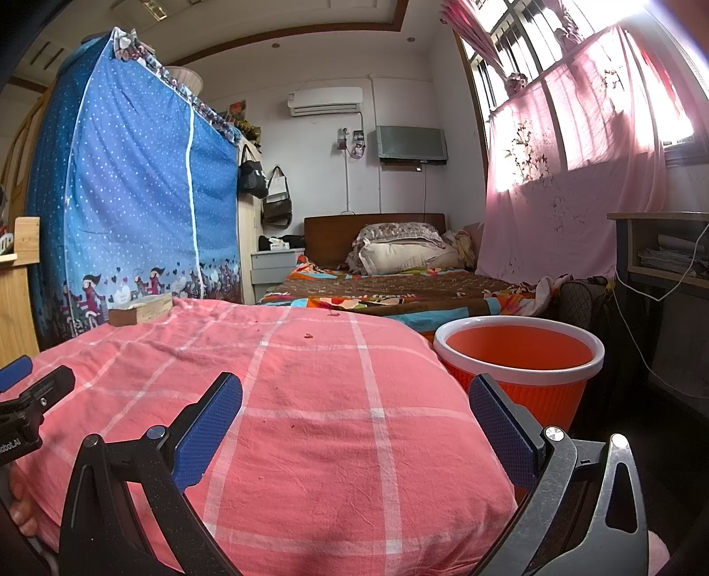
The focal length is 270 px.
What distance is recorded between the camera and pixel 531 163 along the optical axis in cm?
118.3

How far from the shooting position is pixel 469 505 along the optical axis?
11.5 cm

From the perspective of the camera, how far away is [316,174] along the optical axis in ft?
8.541

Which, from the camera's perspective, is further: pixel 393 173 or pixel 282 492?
pixel 393 173

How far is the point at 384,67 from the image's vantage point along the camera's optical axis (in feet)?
7.666

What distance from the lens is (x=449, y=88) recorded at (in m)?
1.988

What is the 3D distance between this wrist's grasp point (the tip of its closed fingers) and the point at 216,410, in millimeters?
68

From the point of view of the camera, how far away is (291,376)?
231 millimetres

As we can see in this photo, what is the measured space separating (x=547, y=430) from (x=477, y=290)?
1.255 meters

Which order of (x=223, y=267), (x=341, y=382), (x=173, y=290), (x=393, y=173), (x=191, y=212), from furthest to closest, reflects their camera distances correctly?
(x=393, y=173) > (x=223, y=267) > (x=191, y=212) > (x=173, y=290) > (x=341, y=382)

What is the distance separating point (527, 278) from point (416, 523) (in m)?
1.567

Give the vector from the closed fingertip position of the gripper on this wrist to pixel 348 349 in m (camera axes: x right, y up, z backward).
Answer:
(-0.003, -0.019, -0.151)

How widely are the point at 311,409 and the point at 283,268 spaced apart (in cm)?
219.5

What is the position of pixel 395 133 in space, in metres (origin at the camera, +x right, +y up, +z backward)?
(0.460, 1.681, -2.436)

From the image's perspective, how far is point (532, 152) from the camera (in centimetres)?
114.5

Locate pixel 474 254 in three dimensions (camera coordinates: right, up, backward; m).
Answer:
(1.031, 0.341, -2.094)

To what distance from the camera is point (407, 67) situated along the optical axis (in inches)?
91.66

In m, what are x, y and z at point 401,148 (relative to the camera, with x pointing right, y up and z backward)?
(0.517, 1.500, -2.462)

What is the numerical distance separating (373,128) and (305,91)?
858 mm

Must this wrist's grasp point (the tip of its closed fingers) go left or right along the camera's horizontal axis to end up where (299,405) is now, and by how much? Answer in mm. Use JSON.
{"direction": "left", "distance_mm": 41}

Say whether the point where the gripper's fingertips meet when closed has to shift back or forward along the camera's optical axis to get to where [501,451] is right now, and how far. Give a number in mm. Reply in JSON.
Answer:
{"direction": "back", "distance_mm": 57}

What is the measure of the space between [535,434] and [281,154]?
304.0 cm

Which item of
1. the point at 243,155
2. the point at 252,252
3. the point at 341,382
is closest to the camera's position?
the point at 341,382

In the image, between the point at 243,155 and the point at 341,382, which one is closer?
the point at 341,382

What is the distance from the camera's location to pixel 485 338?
0.457 meters

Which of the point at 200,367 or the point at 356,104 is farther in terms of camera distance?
the point at 356,104

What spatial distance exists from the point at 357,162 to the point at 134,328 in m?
2.695
